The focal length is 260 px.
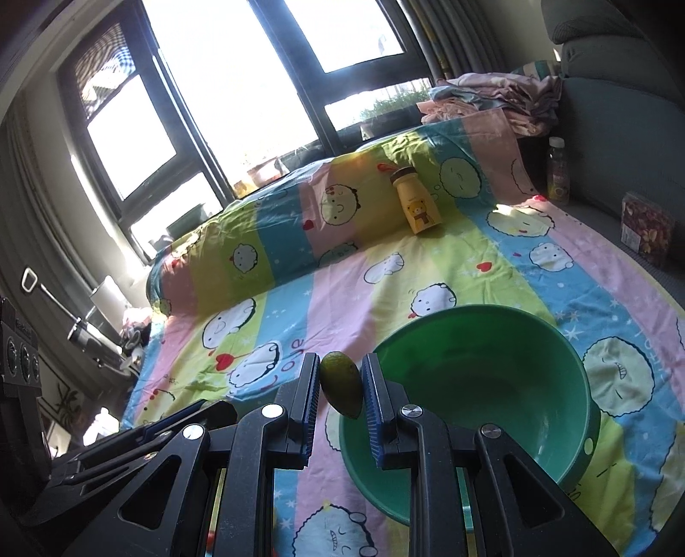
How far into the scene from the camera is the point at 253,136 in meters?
1.09

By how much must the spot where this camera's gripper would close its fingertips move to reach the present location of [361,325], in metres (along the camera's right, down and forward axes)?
(0.029, 0.008, 0.234)

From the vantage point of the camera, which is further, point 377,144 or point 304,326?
point 377,144

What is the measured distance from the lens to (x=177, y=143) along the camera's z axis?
95.3 centimetres

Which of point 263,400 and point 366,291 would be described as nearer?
point 263,400

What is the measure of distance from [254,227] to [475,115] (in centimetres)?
62.6

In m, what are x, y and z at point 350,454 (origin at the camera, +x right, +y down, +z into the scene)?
(0.008, 0.124, 0.176)

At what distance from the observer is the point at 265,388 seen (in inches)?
13.27

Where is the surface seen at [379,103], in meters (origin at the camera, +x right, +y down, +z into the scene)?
(0.204, -0.982, 1.098)

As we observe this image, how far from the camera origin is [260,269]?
0.66 metres

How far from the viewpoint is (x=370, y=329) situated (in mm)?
361

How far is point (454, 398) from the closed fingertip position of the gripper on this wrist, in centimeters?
18.4

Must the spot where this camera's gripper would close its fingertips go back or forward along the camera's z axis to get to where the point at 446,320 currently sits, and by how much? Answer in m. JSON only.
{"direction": "forward", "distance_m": 0.124}

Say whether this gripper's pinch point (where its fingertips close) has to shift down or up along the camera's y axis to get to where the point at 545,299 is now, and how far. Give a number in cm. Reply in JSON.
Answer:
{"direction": "up", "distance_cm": 2.8}

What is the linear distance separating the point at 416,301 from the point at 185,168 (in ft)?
4.13

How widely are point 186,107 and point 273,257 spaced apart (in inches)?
40.13

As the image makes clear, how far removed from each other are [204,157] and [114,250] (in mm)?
733

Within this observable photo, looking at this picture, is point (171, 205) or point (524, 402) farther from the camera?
point (171, 205)

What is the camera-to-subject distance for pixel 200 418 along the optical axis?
0.385 ft

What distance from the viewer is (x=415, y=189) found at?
0.50 metres

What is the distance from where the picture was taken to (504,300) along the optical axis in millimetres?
314

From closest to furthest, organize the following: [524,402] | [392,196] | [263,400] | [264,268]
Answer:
1. [524,402]
2. [263,400]
3. [392,196]
4. [264,268]

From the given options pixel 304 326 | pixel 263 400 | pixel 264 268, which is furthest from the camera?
pixel 264 268

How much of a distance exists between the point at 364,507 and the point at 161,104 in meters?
1.56

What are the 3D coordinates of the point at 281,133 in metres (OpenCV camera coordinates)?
(-0.288, -0.788, 1.108)

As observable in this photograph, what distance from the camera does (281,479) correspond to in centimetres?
24.8

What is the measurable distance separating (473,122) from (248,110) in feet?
3.41
